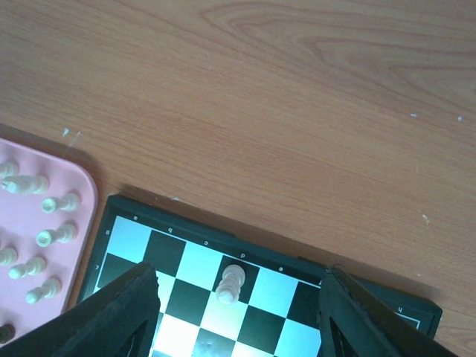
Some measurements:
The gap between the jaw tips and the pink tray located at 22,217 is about 26.7 cm.
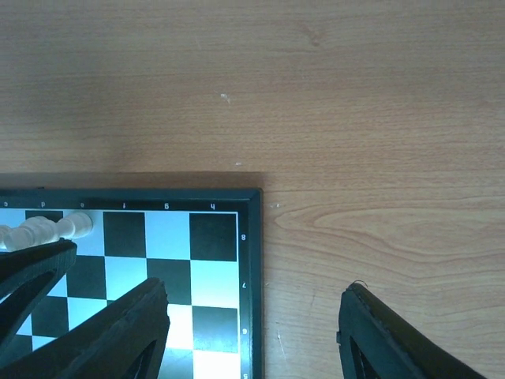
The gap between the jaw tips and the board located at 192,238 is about 11.7 cm.
